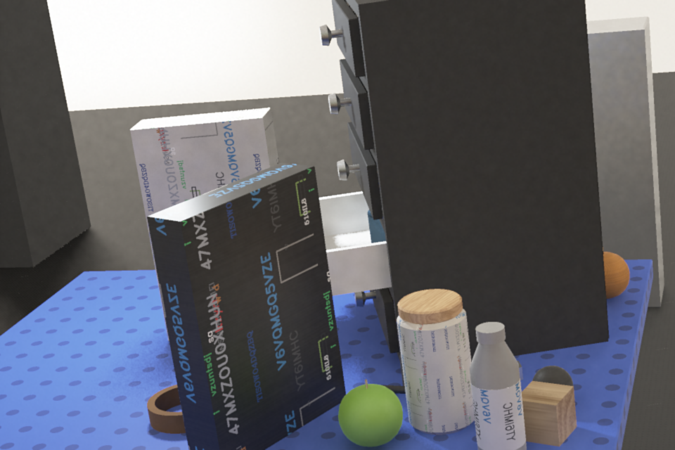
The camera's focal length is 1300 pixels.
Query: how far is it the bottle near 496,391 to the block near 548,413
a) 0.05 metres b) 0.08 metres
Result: b
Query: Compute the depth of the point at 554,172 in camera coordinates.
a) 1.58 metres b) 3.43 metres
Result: a
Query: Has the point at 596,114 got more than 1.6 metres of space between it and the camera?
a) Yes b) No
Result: a
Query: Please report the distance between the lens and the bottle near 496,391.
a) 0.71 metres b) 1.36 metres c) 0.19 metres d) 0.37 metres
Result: b
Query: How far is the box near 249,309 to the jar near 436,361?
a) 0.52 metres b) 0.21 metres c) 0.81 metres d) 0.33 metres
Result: b
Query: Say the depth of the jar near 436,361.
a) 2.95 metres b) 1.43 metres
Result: b
